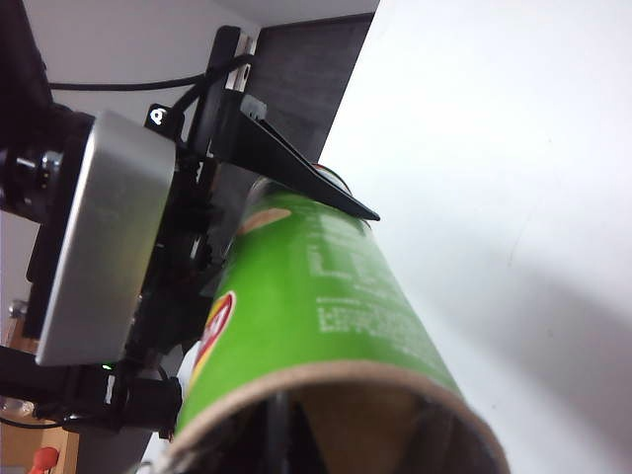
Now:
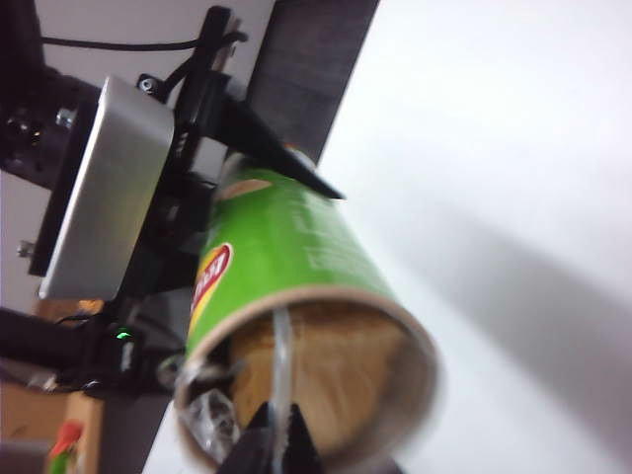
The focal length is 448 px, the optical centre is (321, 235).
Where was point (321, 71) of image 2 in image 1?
[306, 98]
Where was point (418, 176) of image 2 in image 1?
[408, 212]
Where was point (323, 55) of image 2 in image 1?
[308, 83]
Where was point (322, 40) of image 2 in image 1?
[307, 69]
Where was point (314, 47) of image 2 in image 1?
[299, 75]
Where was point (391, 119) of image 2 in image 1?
[380, 155]
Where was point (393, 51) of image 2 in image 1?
[381, 89]
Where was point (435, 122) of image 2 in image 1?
[424, 161]
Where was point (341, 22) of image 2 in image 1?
[325, 51]
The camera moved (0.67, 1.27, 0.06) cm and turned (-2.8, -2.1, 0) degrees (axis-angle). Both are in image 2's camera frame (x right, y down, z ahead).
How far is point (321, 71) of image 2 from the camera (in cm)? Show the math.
Same point in image 1: (306, 98)
Lens distortion: small
Without the rotation = (306, 98) rotated by (2.8, 2.1, 0) degrees = (322, 74)
Parallax in y = 74 - 71 = 3 px, too small to triangulate
Depth by eye ≈ 200.6 cm
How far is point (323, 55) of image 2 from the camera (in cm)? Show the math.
Same point in image 1: (308, 83)
Lens distortion: small
Without the rotation = (308, 83) rotated by (2.8, 2.1, 0) degrees = (324, 58)
Parallax in y = 58 - 55 = 3 px, too small to triangulate
Depth by eye ≈ 201.7 cm
